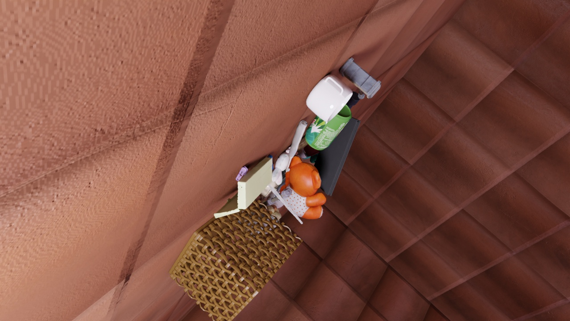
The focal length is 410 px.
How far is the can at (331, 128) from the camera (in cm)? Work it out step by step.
Opposite edges: (346, 104), (311, 147)
Physical span: about 16.1 cm
Span in pixels = sqrt((346 - 311)^2 + (147 - 104)^2) = 55 px
Distance = focal length * physical span / span in pixels = 410 * 16.1 / 55 = 120.0 cm
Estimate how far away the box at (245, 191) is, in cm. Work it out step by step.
Opposite edges: (272, 159), (216, 218)
Physical span: about 19.3 cm
Span in pixels = sqrt((272 - 216)^2 + (218 - 159)^2) = 81 px
Distance = focal length * physical span / span in pixels = 410 * 19.3 / 81 = 97.7 cm
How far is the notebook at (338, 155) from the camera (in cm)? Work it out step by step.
Opposite edges: (354, 118), (324, 193)
Physical span: about 24.5 cm
Span in pixels = sqrt((354 - 324)^2 + (193 - 118)^2) = 81 px
Distance = focal length * physical span / span in pixels = 410 * 24.5 / 81 = 124.0 cm
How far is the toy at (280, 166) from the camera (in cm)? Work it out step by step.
Opposite edges: (290, 146), (275, 184)
Physical span: about 11.8 cm
Span in pixels = sqrt((290 - 275)^2 + (184 - 146)^2) = 41 px
Distance = focal length * physical span / span in pixels = 410 * 11.8 / 41 = 118.0 cm
